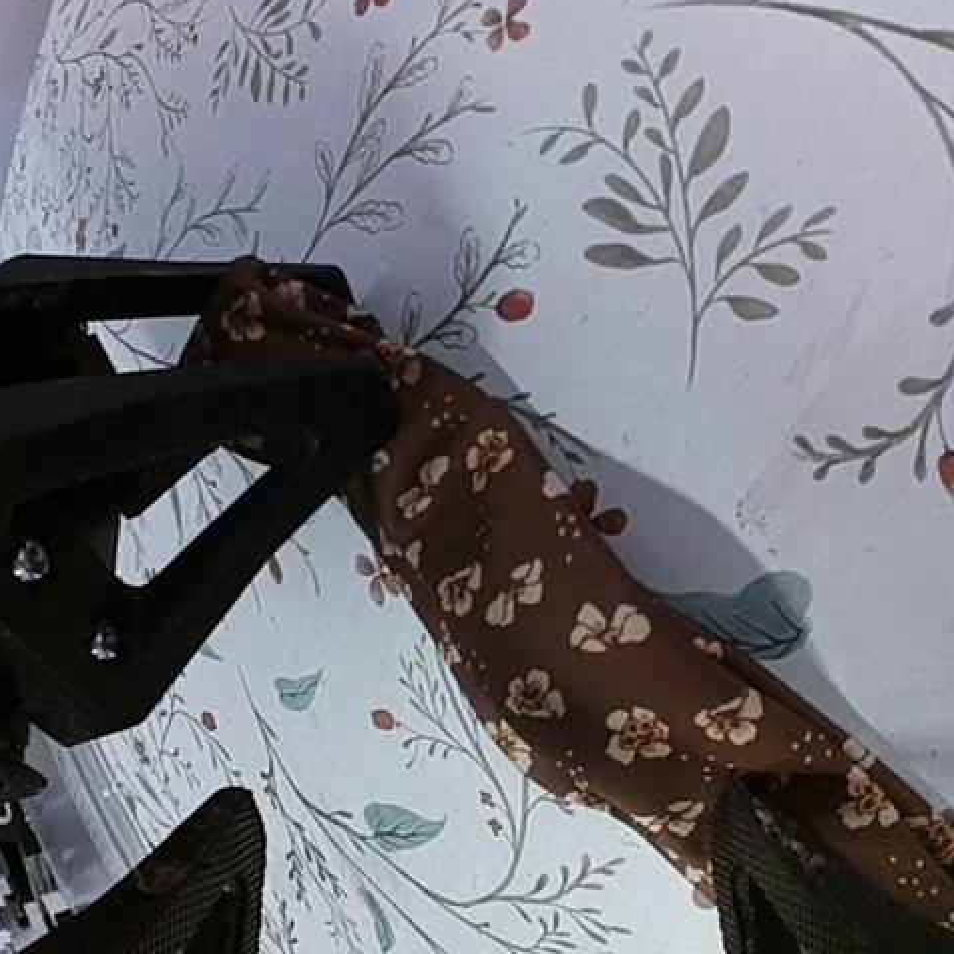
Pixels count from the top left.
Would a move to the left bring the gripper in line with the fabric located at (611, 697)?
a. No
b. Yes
a
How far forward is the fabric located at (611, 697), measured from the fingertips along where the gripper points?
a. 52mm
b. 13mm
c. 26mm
b
